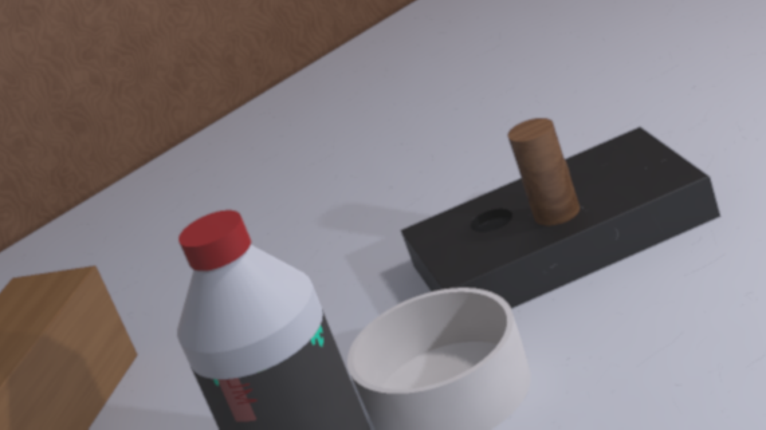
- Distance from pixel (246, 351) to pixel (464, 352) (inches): 6 inches
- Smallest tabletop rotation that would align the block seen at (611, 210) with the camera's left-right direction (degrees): 16 deg
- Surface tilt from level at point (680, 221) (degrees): 90 deg
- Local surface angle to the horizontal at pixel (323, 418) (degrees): 90 deg
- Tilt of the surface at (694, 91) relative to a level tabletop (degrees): 0 deg
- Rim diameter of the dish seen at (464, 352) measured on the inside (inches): 3 inches
